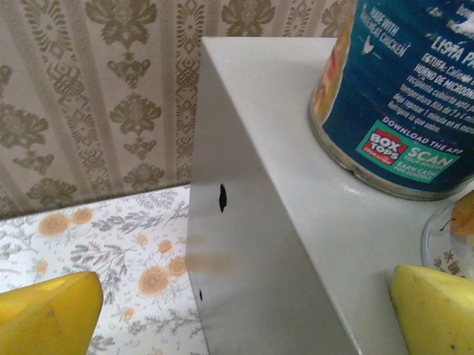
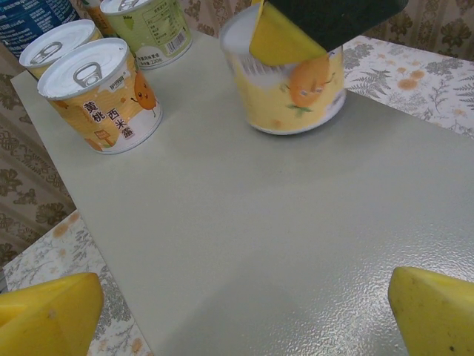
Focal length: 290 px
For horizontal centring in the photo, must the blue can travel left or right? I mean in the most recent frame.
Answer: right
